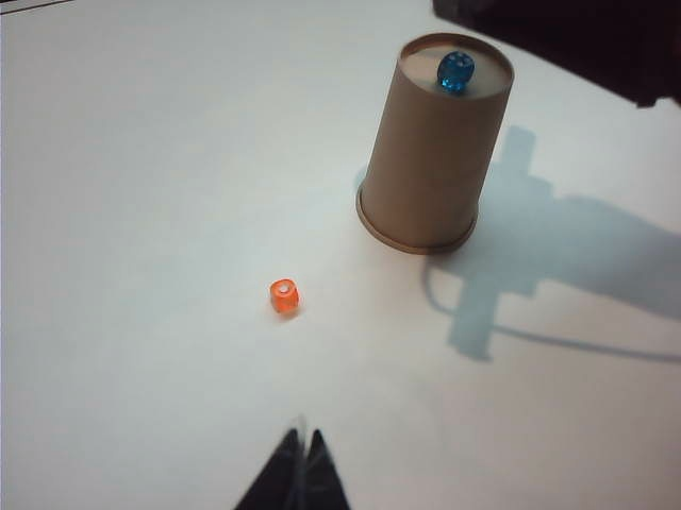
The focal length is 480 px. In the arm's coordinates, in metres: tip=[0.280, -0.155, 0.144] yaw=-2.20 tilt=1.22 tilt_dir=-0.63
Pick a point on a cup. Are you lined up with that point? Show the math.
Cup: at (431, 150)
Going straight down, the gripper lands: below the picture
Error right in the picture: about 0.045 m
Error up in the picture: about 0.149 m
Picture right, in the arm's axes = (cos(yaw), sin(yaw)) = (cos(-2.20), sin(-2.20)) = (-0.589, -0.808)
Picture up, in the arm's axes = (-sin(yaw), cos(yaw)) = (0.808, -0.589)
Move = error right * picture right + error up * picture up = 0.045 * (-0.589, -0.808) + 0.149 * (0.808, -0.589) = (0.094, -0.124) m
New position = tip + move = (0.280, -0.155) + (0.094, -0.124) = (0.374, -0.279) m
Length of the move = sqrt(0.094^2 + (-0.124)^2) = 0.156 m
Lined up (within 0.02 m)? 0.156 >= 0.02, so no
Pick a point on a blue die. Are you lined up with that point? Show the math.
Blue die: at (455, 70)
Going straight down, the gripper lands: below the picture
Error right in the picture: about 0.051 m
Error up in the picture: about 0.161 m
Picture right, in the arm's axes = (cos(yaw), sin(yaw)) = (cos(-2.20), sin(-2.20)) = (-0.589, -0.808)
Picture up, in the arm's axes = (-sin(yaw), cos(yaw)) = (0.808, -0.589)
Move = error right * picture right + error up * picture up = 0.051 * (-0.589, -0.808) + 0.161 * (0.808, -0.589) = (0.100, -0.136) m
New position = tip + move = (0.280, -0.155) + (0.100, -0.136) = (0.380, -0.291) m
Length of the move = sqrt(0.100^2 + (-0.136)^2) = 0.169 m
Lined up (within 0.02 m)? 0.169 >= 0.02, so no
